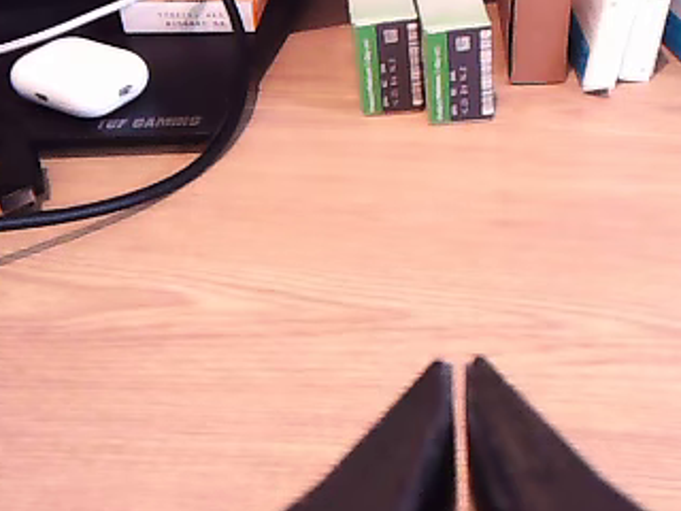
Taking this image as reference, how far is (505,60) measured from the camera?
49.7cm

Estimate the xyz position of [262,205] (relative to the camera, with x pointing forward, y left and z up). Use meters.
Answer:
(0.407, 0.032, 0.021)

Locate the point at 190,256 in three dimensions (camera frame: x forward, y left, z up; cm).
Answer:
(38.3, 5.8, 0.0)

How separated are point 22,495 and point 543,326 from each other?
17.0 centimetres

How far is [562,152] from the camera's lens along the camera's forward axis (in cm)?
42.1

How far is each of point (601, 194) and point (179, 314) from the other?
0.175 m

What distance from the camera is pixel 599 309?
332 millimetres

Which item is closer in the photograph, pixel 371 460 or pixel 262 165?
pixel 371 460

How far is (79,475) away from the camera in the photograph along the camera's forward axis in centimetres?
29.9

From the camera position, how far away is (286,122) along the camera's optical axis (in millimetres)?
467

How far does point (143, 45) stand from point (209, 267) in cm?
18.0

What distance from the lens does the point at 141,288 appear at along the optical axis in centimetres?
36.9

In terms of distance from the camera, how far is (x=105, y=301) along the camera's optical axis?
36.5cm

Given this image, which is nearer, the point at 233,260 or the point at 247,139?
the point at 233,260

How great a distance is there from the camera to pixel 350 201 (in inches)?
15.91

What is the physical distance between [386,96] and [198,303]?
15.4 centimetres

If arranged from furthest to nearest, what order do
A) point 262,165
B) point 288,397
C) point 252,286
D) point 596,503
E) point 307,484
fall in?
1. point 262,165
2. point 252,286
3. point 288,397
4. point 307,484
5. point 596,503
